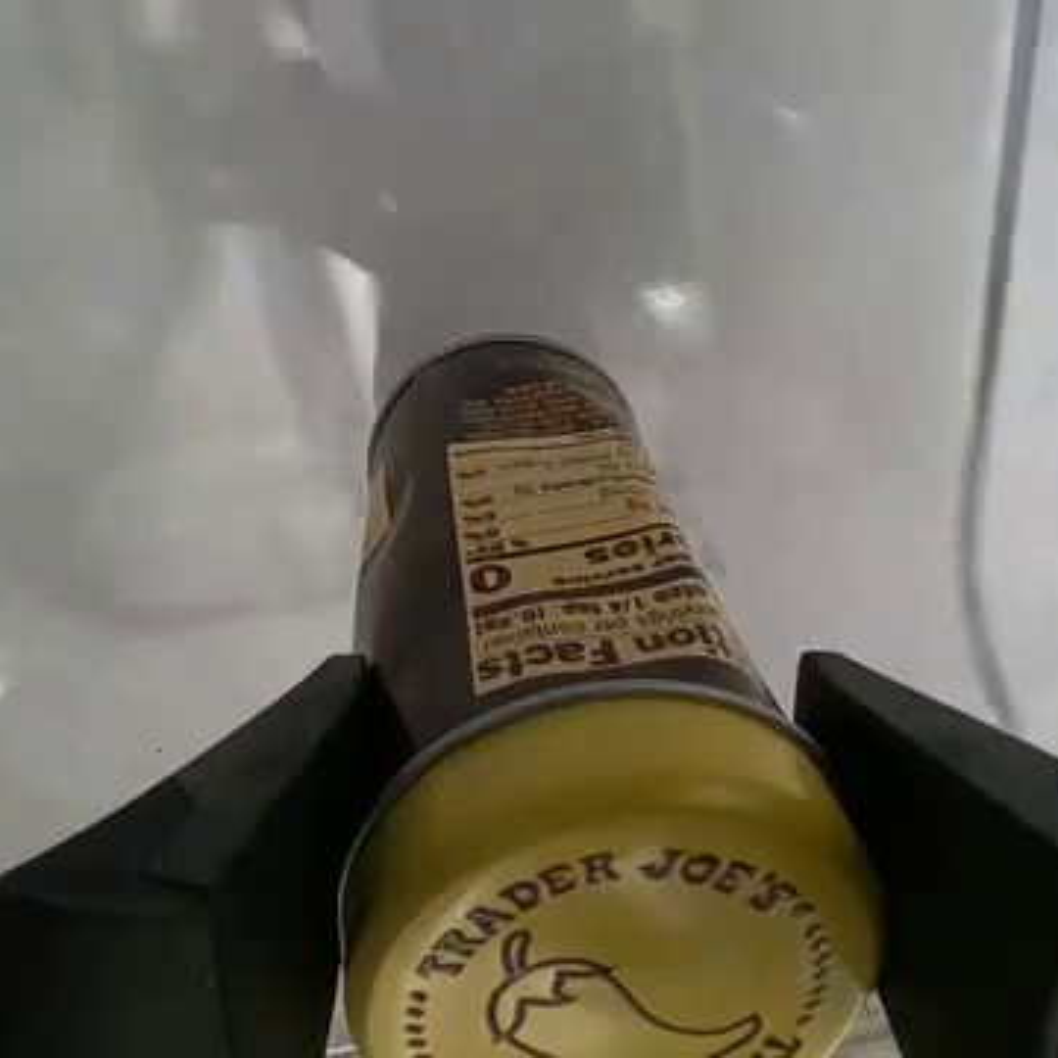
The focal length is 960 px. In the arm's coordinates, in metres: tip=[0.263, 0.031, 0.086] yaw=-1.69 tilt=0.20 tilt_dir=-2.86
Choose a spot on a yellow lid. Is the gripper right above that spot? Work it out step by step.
Yellow lid: at (615, 833)
Going straight down, the gripper lands at: (599, 691)
Offset right in the picture ~ -0.006 m
Offset up in the picture ~ 0.016 m (measured in the arm's xy plane; from this camera angle, the point appears below the landing spot)
Picture right, in the arm's axes = (cos(yaw), sin(yaw)) = (cos(-1.69), sin(-1.69)) = (-0.119, -0.993)
Picture up, in the arm's axes = (-sin(yaw), cos(yaw)) = (0.993, -0.119)
Move = offset right * picture right + offset up * picture up = -0.006 * (-0.119, -0.993) + 0.016 * (0.993, -0.119) = (0.017, 0.004) m
New position = tip + move = (0.263, 0.031) + (0.017, 0.004) = (0.280, 0.035) m
Length of the move = sqrt(0.017**2 + 0.004**2) = 0.017 m
Lined up (within 0.02 m)? 0.017 < 0.02, so yes
